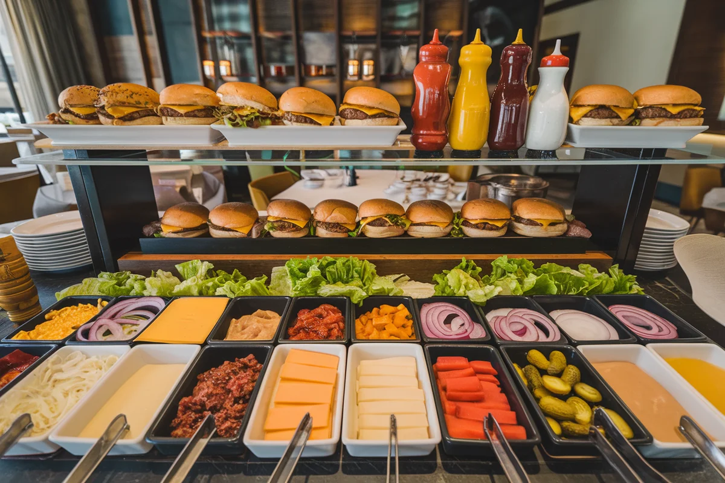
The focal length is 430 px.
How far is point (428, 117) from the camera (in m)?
0.723
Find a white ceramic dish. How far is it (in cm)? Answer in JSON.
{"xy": [127, 134], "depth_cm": 72.9}
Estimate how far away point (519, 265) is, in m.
0.861
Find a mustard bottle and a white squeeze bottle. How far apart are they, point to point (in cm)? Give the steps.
Mustard bottle: at (471, 98), depth ≈ 70.9 cm
White squeeze bottle: at (548, 104), depth ≈ 70.9 cm
Difference in the image plane ≈ 12.9 cm
Depth difference = 70.9 - 70.9 = 0.0 cm
Distance = sqrt(difference in the image plane^2 + depth difference^2) = sqrt(12.9^2 + 0.0^2) = 12.9 cm
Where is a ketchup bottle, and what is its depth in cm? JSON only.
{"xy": [431, 98], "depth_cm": 70.9}
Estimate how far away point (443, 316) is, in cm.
77.2
